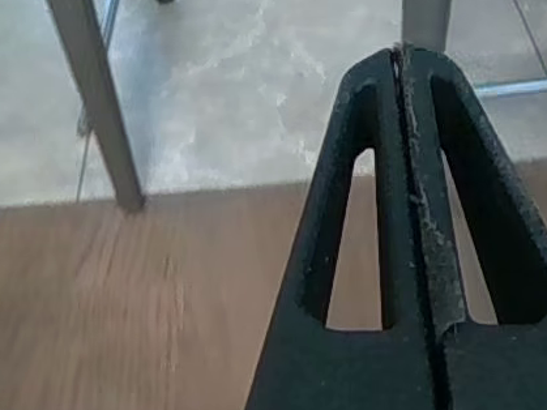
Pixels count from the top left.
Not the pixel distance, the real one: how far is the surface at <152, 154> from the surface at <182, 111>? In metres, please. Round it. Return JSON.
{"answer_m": 0.08}
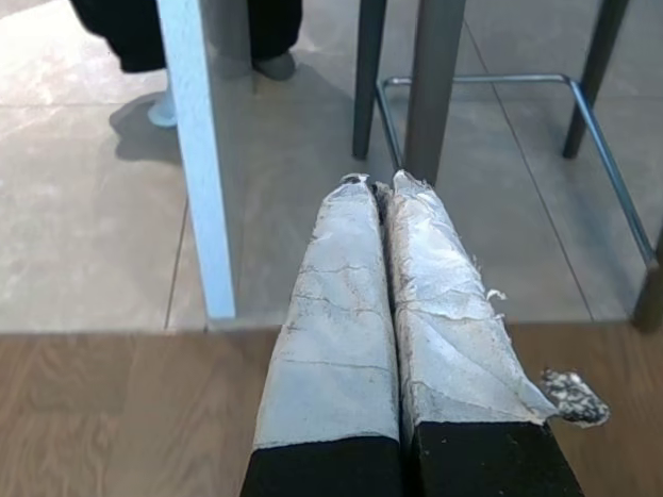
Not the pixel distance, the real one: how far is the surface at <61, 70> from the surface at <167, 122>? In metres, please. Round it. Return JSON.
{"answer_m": 0.35}
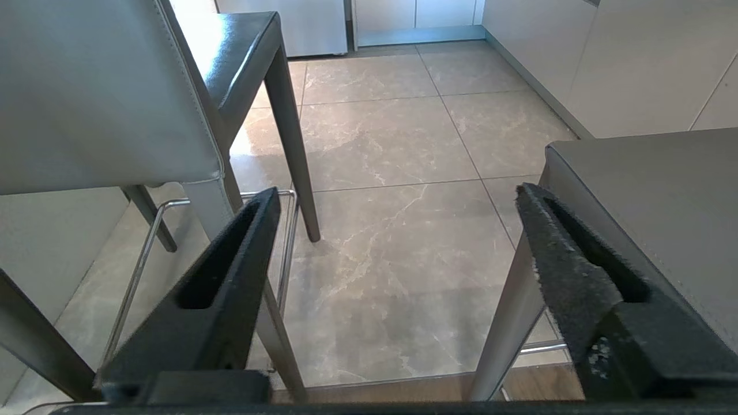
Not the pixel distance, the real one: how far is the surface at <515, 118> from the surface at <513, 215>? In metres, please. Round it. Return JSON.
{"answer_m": 0.55}
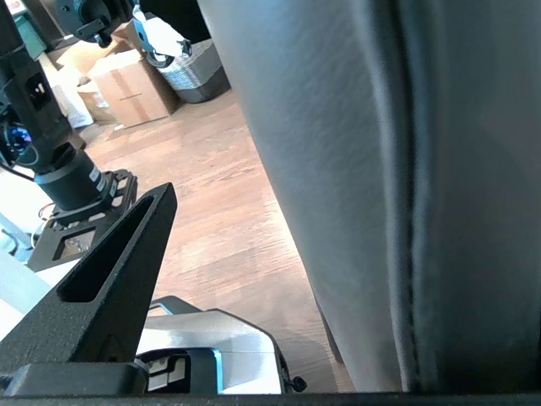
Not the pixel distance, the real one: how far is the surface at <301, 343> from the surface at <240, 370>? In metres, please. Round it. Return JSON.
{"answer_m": 0.26}
